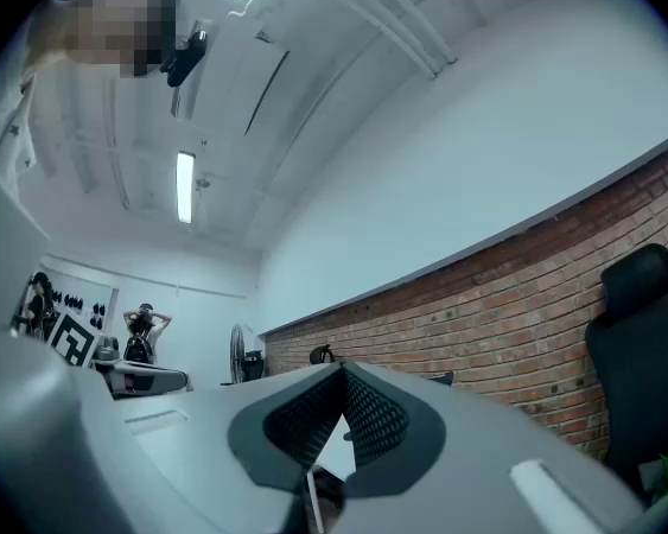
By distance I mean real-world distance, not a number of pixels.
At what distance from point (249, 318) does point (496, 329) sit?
10.676 ft

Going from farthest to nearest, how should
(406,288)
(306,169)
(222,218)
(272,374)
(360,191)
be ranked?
1. (222,218)
2. (272,374)
3. (306,169)
4. (360,191)
5. (406,288)

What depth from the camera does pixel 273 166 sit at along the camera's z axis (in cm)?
195.2

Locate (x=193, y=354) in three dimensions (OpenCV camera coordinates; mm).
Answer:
(-2142, 1278, 2166)

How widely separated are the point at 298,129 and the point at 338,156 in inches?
19.63

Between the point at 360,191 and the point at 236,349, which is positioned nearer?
the point at 360,191

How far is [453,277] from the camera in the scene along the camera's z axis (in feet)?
2.527

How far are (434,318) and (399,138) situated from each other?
117.8 cm

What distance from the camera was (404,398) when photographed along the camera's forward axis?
64mm

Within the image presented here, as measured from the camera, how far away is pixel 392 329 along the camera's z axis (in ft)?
3.252

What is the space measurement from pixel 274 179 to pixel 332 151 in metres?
0.805

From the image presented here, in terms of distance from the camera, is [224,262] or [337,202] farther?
[224,262]

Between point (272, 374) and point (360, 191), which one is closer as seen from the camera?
point (360, 191)

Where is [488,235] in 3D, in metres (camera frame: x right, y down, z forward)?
(0.603, -0.133, 0.560)

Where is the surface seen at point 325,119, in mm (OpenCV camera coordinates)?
(-102, -1469, 1511)

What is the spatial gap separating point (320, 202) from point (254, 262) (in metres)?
2.177

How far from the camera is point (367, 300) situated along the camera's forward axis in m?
1.203

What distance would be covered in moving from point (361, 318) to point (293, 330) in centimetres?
111.4

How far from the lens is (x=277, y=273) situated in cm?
245.3

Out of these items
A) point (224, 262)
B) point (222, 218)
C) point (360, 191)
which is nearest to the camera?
point (360, 191)

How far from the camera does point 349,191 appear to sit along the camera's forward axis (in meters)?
1.403

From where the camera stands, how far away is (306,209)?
206.1cm

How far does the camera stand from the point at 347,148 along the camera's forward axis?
1613mm
